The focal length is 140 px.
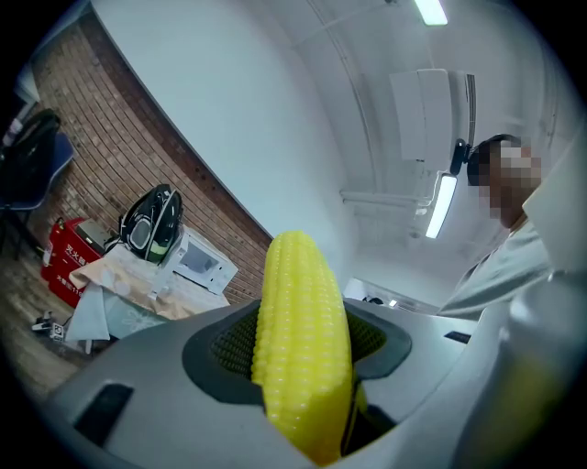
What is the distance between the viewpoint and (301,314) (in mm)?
75

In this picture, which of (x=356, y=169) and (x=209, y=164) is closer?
(x=209, y=164)

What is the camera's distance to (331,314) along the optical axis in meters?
0.077

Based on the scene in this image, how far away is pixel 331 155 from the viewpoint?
176.9 cm

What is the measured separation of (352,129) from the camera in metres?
1.509

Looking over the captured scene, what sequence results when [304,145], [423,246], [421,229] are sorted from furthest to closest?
[423,246] → [421,229] → [304,145]

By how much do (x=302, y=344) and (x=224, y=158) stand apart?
44.51 inches

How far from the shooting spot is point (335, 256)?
2.558 meters

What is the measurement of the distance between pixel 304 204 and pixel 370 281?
99.12 inches

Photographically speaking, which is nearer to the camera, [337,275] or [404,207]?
[404,207]

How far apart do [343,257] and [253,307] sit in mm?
3044

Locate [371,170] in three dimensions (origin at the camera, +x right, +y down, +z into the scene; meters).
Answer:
(1.168, -0.967, 1.863)

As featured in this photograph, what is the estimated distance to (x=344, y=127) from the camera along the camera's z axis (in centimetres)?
154.7

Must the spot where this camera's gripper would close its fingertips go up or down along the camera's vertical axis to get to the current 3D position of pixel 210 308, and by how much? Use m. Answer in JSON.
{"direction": "down", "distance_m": 0.364}

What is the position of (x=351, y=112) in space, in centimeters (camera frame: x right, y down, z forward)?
(70.9, -151.9, 132.3)

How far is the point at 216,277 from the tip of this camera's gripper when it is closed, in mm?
953

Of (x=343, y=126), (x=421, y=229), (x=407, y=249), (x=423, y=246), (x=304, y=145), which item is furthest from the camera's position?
(x=407, y=249)

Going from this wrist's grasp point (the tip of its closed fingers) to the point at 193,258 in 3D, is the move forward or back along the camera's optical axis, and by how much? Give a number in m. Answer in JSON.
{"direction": "forward", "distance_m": 0.745}

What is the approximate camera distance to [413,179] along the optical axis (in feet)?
5.409

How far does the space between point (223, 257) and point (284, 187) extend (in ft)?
2.845

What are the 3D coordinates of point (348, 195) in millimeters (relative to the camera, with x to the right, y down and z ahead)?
(877, -630, 2156)

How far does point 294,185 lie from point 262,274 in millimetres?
1067

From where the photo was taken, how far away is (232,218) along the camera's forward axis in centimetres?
116.5

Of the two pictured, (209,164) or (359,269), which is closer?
(209,164)

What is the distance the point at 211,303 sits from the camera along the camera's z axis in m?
0.700

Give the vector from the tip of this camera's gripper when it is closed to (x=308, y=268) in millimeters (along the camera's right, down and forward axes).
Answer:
(2, -27, -11)

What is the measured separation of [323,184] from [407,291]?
2830 millimetres
